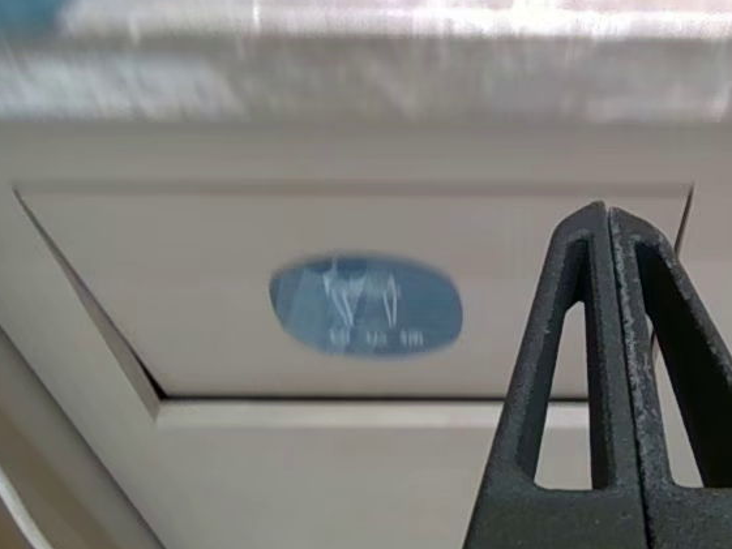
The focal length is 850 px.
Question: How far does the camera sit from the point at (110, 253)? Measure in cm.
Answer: 44.3

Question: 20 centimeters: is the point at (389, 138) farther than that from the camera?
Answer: Yes.

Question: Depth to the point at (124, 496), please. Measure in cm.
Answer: 64.1

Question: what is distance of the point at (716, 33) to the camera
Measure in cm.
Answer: 25.0

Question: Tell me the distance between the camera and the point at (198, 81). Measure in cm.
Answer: 29.6

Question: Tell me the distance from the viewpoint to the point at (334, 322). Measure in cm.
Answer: 47.3

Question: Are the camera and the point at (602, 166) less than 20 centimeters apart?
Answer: No.

